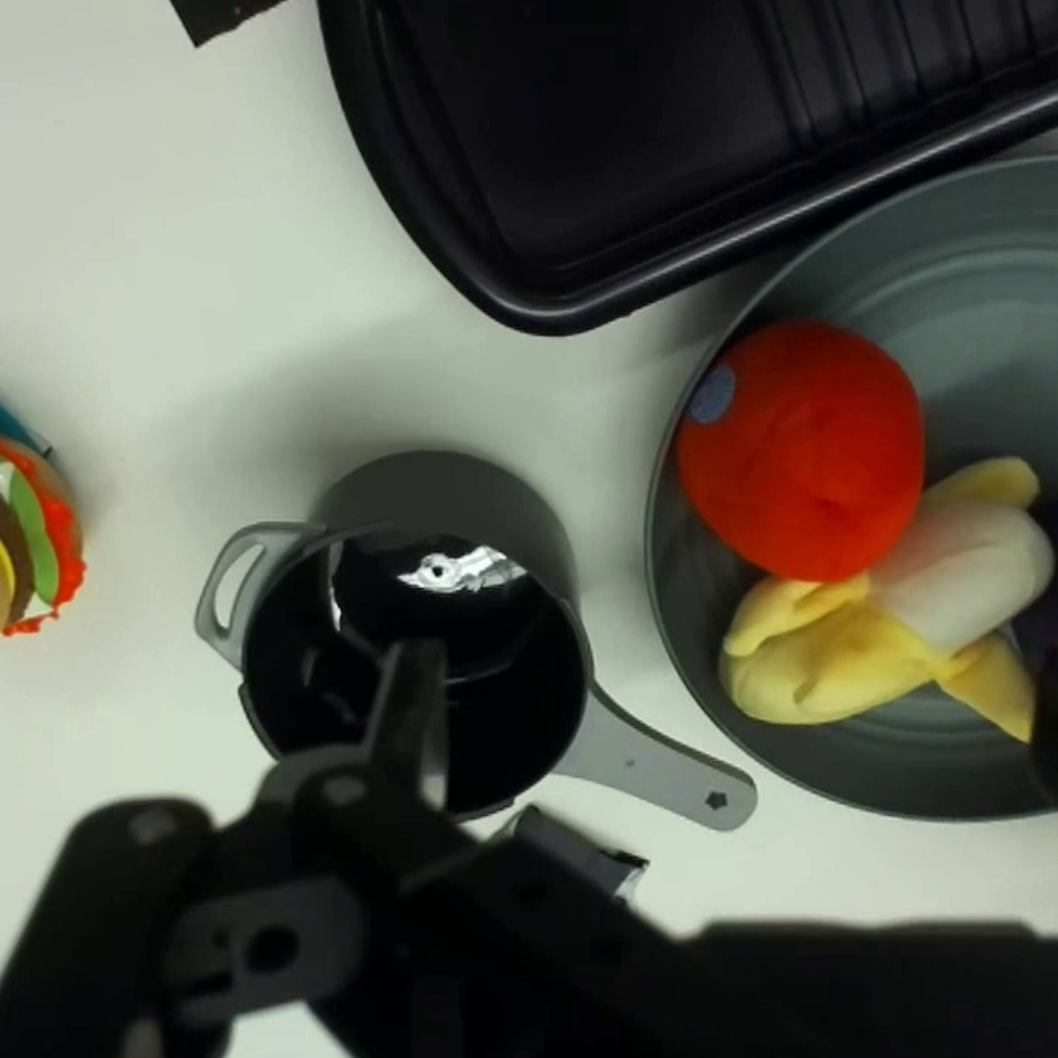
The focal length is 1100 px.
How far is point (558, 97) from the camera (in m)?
0.349
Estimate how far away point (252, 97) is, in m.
0.353
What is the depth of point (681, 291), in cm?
37.8
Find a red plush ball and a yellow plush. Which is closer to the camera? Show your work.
Red plush ball: at (800, 430), depth ≈ 32.1 cm
Yellow plush: at (834, 643), depth ≈ 36.6 cm
Depths: 32.1 < 36.6
Closer: red plush ball
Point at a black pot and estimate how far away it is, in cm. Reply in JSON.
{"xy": [336, 602], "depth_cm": 43.0}
